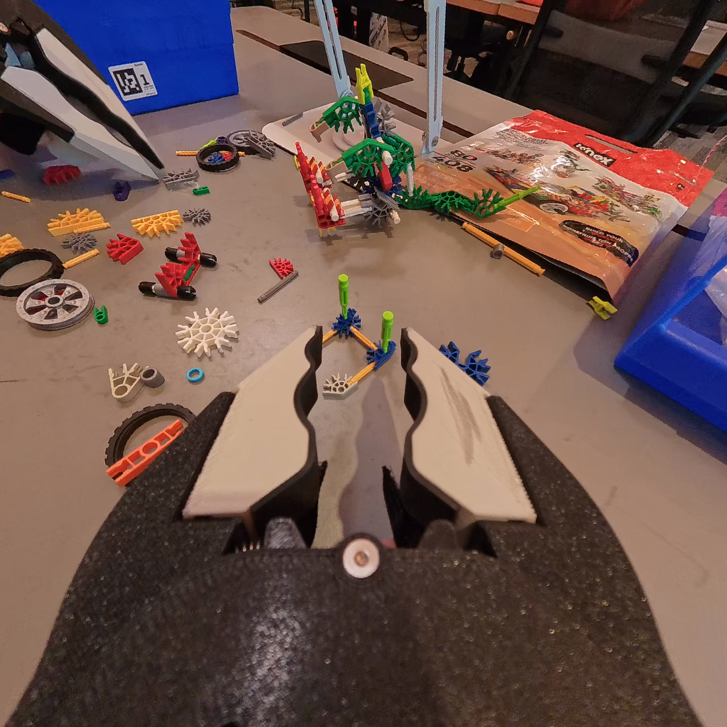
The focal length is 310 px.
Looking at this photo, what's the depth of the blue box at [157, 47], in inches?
13.6
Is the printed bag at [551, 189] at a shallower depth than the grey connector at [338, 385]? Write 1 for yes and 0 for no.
0
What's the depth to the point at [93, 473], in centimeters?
15.7
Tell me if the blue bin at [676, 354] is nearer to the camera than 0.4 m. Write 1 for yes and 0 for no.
1
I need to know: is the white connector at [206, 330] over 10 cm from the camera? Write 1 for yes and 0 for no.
1
